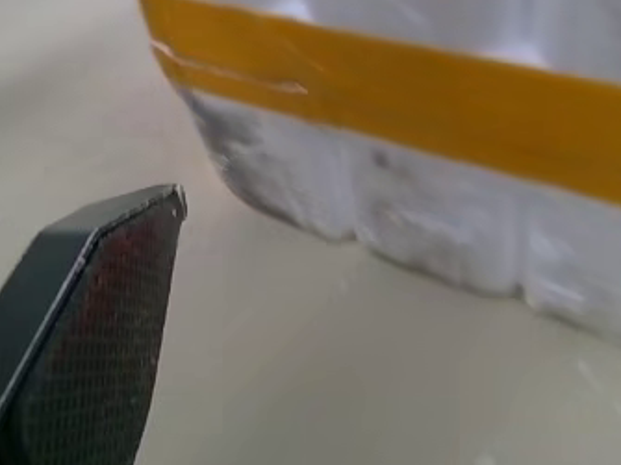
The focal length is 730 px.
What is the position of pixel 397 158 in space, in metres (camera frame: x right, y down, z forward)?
(0.032, -0.027, 0.267)

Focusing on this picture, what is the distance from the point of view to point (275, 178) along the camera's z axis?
326 mm

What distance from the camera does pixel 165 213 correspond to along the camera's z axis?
0.316 feet

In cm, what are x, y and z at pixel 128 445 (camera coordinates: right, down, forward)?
(-2.0, 2.3, 8.2)

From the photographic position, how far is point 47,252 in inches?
2.94

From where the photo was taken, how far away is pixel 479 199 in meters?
0.260

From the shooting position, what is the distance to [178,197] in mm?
103

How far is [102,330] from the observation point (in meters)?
0.075

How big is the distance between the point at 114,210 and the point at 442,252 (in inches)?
8.89

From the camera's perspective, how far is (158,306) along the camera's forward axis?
0.093 metres

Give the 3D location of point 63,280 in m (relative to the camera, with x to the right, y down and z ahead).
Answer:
(-0.023, 0.004, 0.070)

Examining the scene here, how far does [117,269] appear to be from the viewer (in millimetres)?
79

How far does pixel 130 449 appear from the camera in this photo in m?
0.083
